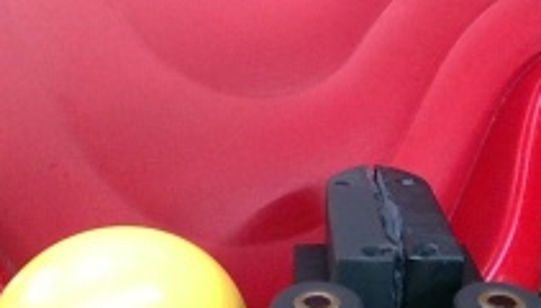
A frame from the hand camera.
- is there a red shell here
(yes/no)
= yes
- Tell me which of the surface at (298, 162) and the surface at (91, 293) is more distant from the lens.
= surface at (298, 162)
